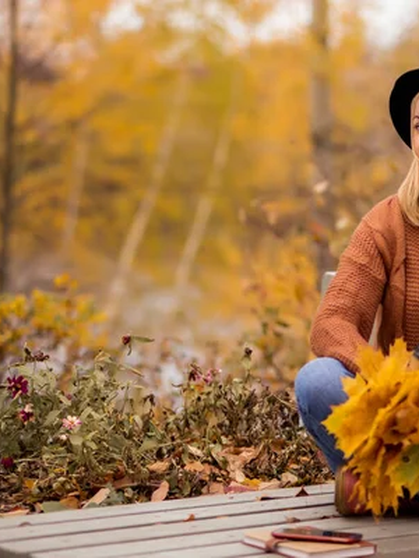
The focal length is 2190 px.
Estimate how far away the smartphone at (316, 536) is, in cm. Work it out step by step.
Edges: (271, 532), (362, 537)
Actual size across the line of sight ≈ 21.8 cm
Size in pixels = √((362 − 271)² + (537 − 532)²) = 91 px
Distance from the camera = focal length × actual size / size in pixels = 2190 × 21.8 / 91 = 524.6 cm
